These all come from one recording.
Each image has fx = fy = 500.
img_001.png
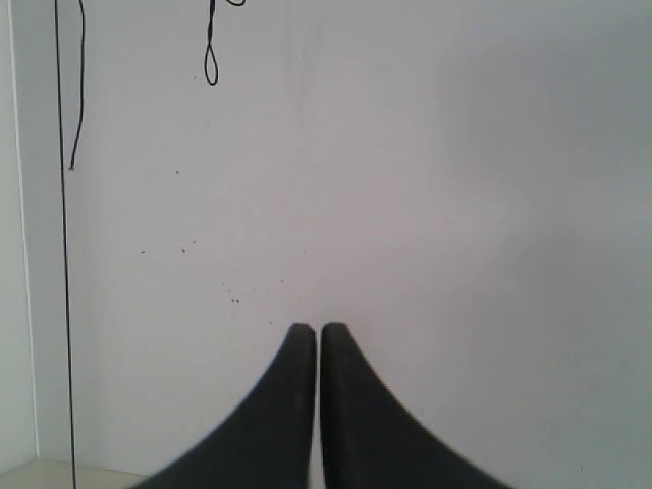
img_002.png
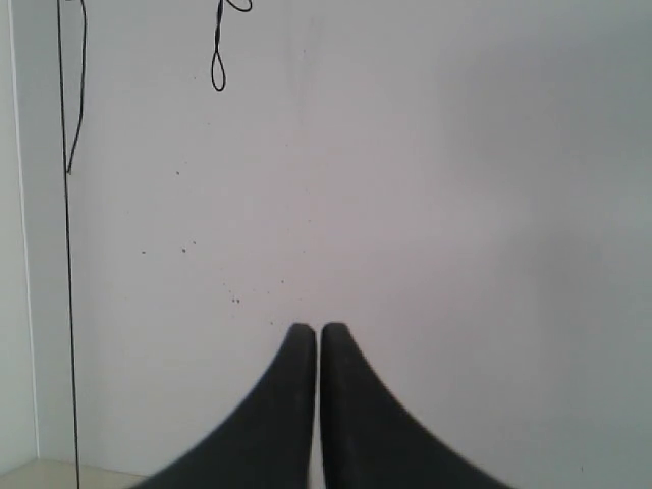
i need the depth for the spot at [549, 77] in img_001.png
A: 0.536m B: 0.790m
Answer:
A
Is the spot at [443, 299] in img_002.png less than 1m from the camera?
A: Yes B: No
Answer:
A
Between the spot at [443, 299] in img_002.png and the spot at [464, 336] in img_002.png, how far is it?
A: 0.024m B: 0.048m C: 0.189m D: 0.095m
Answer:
B
